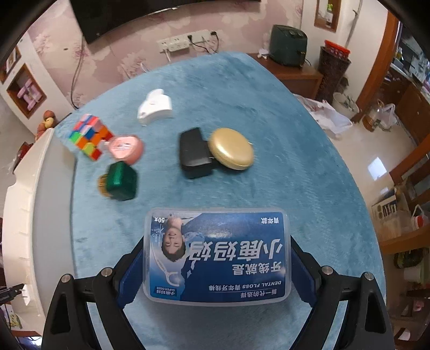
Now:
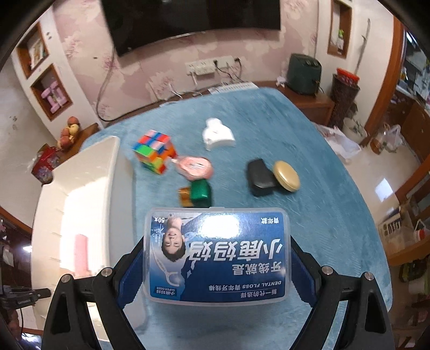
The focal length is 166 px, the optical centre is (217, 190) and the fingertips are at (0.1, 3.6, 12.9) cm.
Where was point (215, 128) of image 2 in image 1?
[153, 99]
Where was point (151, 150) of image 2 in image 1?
[79, 135]
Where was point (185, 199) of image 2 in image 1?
[103, 189]
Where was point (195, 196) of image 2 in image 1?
[108, 185]
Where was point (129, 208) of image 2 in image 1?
[68, 201]
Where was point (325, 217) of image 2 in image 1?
[294, 207]
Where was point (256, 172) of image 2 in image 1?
[187, 146]
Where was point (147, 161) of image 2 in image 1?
[81, 149]
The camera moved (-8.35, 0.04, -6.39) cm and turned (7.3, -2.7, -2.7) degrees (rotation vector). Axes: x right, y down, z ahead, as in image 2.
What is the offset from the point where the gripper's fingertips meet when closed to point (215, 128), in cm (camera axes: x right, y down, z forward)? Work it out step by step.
Same point in image 1: (153, 99)
Lens distortion: too large to triangulate
Estimated depth ≈ 31.7 cm
Right of the camera ≈ -0.5 cm
Down from the camera ≈ -12.4 cm
From the fingertips = (right, down, depth) - fingertips = (-0.5, -12.4, 31.7) - (0.1, 3.6, 12.9) = (-0.6, -16.0, 18.8) cm
Would the fingertips close on that exact spot? no
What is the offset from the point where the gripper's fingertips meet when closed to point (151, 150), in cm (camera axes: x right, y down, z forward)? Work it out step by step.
Same point in image 1: (79, 135)
Lens distortion: too large to triangulate
Estimated depth ≈ 26.0 cm
Right of the camera ≈ -11.1 cm
Down from the camera ≈ -6.8 cm
From the fingertips = (right, down, depth) - fingertips = (-11.1, -6.8, 26.0) - (0.1, 3.6, 12.9) = (-11.2, -10.4, 13.1) cm
Would the fingertips close on that exact spot? no
